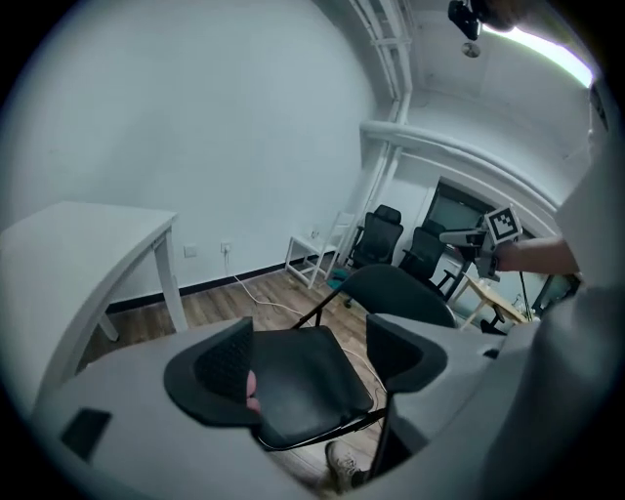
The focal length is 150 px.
Measured from the camera, the surface at (361,314) is 4.5 ft away.
From the viewpoint of this photo, the surface at (355,232) is 7.2 ft away.
In camera coordinates, the surface at (361,325) has a depth of 4.0 ft.
The distance between the lens and the surface at (274,187) is 3.7 ft.
Measured from the camera, the surface at (206,262) is 3.1 ft away.
